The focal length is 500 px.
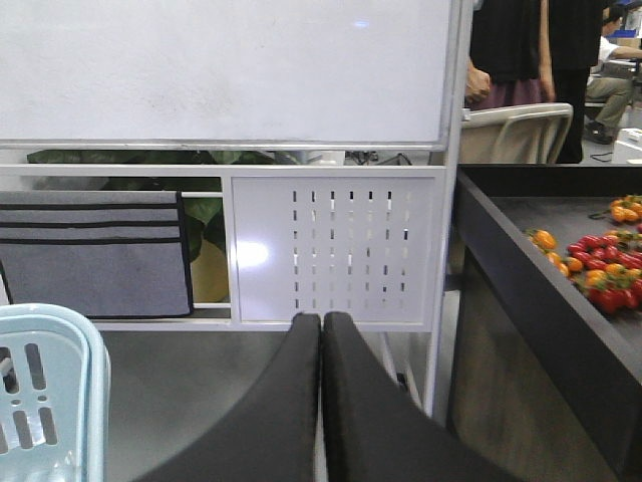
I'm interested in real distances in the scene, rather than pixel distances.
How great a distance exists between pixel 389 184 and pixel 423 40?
0.275 m

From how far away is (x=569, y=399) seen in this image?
1.847 ft

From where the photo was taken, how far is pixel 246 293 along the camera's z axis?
1103 mm

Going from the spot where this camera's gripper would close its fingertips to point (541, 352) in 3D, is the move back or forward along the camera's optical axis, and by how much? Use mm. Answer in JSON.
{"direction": "forward", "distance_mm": 511}

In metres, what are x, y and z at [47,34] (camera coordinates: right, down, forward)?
(-0.484, -0.345, 0.896)

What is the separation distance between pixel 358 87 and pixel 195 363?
1.105m

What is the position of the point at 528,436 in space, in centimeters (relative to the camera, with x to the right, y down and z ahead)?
(33.0, 32.9, 78.4)

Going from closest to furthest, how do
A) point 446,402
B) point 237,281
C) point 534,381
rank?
point 534,381 < point 237,281 < point 446,402

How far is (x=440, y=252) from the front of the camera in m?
1.029

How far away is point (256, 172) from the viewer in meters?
0.985

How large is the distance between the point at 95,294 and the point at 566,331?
0.924 meters

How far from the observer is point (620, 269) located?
0.711 meters

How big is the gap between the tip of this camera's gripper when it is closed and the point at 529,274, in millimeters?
615

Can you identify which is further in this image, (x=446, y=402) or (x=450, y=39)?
(x=446, y=402)

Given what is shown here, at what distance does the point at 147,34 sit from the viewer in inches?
35.39

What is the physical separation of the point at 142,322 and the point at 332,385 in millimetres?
1108

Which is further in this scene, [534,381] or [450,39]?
[450,39]

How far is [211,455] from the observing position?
6.3cm

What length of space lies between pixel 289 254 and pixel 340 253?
11.0 cm

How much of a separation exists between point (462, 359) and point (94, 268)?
0.826 meters

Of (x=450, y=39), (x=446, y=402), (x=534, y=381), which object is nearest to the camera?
(x=534, y=381)

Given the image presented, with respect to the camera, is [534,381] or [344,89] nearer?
[534,381]

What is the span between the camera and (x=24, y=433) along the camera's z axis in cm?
36.8

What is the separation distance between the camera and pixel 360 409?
7.6 cm

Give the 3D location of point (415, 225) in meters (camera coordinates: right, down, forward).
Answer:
(0.205, -0.002, 1.037)

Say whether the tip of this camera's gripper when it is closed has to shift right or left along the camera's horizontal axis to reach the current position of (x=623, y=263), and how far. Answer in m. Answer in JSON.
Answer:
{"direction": "right", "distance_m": 0.456}

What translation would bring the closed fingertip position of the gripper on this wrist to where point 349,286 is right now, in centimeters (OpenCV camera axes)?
(7.0, 10.3, 97.2)
